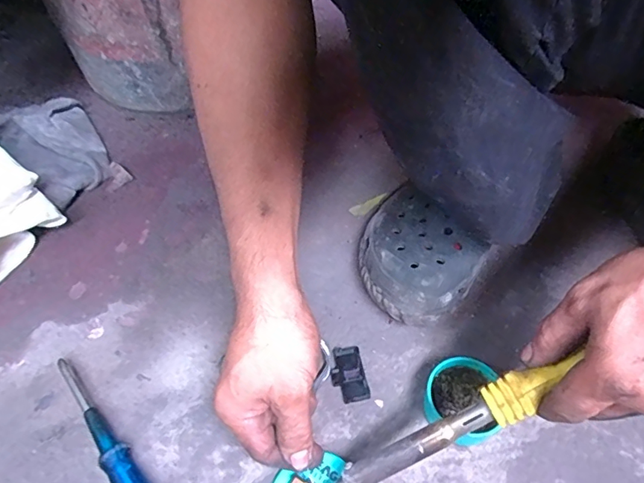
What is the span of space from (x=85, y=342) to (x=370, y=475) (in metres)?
0.266

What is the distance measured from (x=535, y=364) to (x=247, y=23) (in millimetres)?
276

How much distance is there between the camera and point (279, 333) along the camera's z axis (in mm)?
305

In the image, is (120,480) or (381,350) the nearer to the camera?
(120,480)

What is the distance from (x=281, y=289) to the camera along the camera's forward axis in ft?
1.019

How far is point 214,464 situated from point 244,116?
251mm

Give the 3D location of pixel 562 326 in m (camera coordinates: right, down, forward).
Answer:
(0.140, 0.049, 0.266)

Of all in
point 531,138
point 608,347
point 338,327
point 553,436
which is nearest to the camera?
point 608,347

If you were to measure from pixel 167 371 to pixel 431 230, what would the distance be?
255 millimetres

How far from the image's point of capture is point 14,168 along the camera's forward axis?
1.535 feet

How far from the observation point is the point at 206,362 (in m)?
0.402

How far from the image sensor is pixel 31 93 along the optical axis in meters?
0.689

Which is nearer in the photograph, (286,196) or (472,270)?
(286,196)

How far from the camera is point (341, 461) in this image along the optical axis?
0.345 metres

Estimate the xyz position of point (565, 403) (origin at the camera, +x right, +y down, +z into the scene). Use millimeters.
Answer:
(138, 92, 259)

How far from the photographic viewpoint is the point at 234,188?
307mm

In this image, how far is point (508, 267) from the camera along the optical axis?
45.6 cm

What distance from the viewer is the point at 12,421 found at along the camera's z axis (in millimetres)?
375

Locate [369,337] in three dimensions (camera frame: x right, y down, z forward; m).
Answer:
(0.042, 0.085, 0.412)

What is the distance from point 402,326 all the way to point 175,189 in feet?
0.973

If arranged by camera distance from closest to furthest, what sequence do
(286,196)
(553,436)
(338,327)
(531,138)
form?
(531,138) → (286,196) → (553,436) → (338,327)

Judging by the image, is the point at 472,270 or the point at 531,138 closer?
the point at 531,138

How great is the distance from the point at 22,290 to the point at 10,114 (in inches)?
10.49
